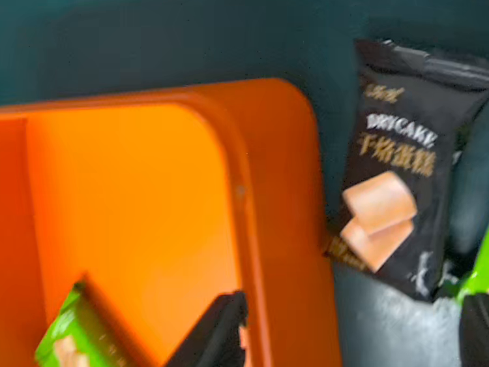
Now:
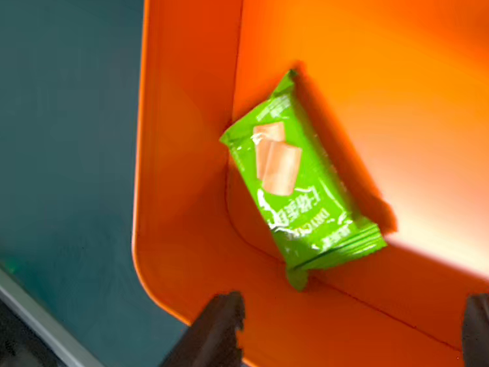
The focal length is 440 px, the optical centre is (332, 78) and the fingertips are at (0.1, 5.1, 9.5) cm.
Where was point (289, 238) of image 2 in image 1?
out of view
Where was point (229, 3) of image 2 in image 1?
[17, 240]
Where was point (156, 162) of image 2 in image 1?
out of view
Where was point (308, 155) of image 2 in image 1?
[94, 358]
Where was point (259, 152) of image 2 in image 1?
[61, 364]
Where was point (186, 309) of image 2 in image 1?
out of view
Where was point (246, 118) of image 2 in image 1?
[48, 334]
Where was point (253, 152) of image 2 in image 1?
[57, 365]
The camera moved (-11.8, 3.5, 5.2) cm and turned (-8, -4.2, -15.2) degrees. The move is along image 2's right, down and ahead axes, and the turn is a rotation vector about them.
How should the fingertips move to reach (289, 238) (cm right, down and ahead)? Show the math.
Match in image 1: out of view, so can't triangulate
Depth ≈ 20.0 cm
Right of the camera ≈ -2.0 cm
Down from the camera ≈ 6.8 cm
Offset = (right, down, depth) - fingertips = (-2.0, 6.8, 20.0) - (0.1, 5.1, 9.5) = (-2.1, 1.7, 10.5) cm
If I closed now, would that point be between the fingertips? no
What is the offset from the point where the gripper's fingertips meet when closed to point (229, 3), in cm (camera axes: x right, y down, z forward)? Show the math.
Match in image 1: (17, 240)
Lens distortion: small
Corrected for the turn = (17, 240) rotated by (8, 4.2, 15.2) degrees = (50, 92)
Disparity in x = 50 - 229 = -179 px
Pixels from centre = 50 - 332 = -282 px
Depth = (focal length × move right - pixels from centre × move ahead) / disparity = (440 × (-11.8) - (-282) × 5.2) / (-179) = (-5192 - (-1466.4)) / (-179) = -3725.6 / (-179) = 20.8 cm
Right of the camera ≈ -4.9 cm
Down from the camera ≈ -3.3 cm
Offset = (right, down, depth) - fingertips = (-4.9, -3.3, 20.8) - (0.1, 5.1, 9.5) = (-5.0, -8.4, 11.3) cm
If I closed now, would that point be between the fingertips? no
